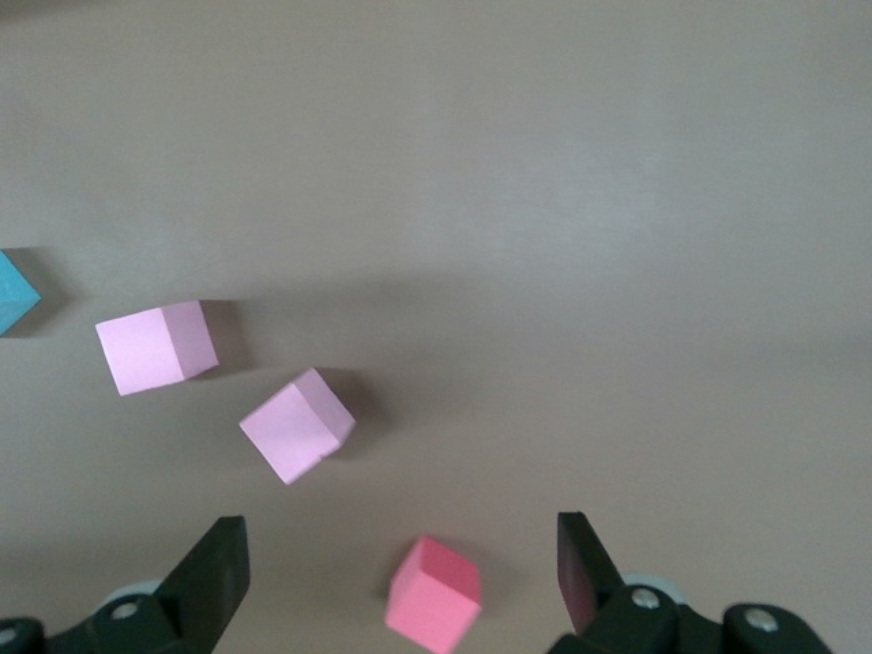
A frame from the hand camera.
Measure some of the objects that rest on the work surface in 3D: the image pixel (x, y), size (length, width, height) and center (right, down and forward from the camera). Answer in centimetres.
pink cube: [153, 348]; [6.4, 6.2, 6.2]; [-23.4, 1.6, 45.6] cm
pink cube: [303, 423]; [6.6, 6.5, 6.1]; [-11.4, 8.1, 45.7] cm

